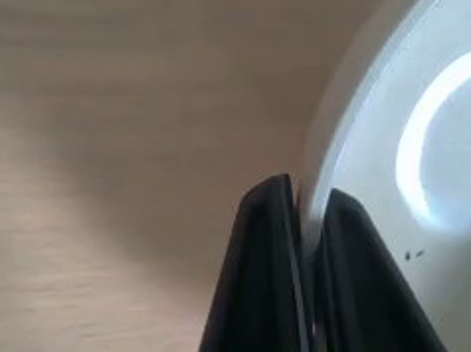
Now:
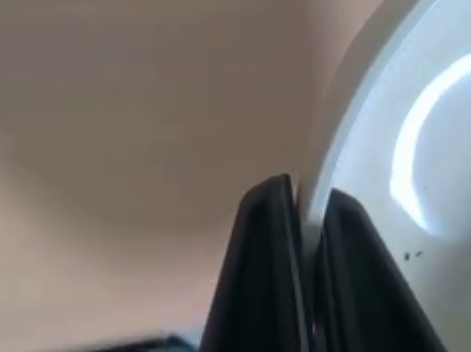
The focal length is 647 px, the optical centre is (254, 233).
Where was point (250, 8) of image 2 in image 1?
[322, 68]
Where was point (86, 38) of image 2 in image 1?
[137, 105]
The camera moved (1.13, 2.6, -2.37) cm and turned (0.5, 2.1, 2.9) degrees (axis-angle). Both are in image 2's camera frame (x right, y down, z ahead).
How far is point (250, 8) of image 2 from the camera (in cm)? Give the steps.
Match in image 1: (322, 68)
Lens distortion: small
Without the rotation = (322, 68) rotated by (-0.5, -2.1, -2.9) degrees = (290, 72)
Parallax in y = 72 - 8 = 64 px
Pixels from centre = 72 - 233 = -161 px
Depth = (focal length * move down - pixels from centre * move ahead) / parallax = (647 * 2.6 - (-161) * (-2.37)) / 64 = (1682.2 - 381.57) / 64 = 1300.63 / 64 = 20.3 cm
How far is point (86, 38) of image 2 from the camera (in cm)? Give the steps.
Match in image 1: (137, 105)
Lens distortion: small
Without the rotation = (137, 105) rotated by (-0.5, -2.1, -2.9) degrees = (106, 117)
Parallax in y = 117 - 38 = 79 px
Pixels from centre = 117 - 233 = -116 px
Depth = (focal length * move down - pixels from centre * move ahead) / parallax = (647 * 2.6 - (-116) * (-2.37)) / 79 = (1682.2 - 274.92) / 79 = 1407.28 / 79 = 17.8 cm
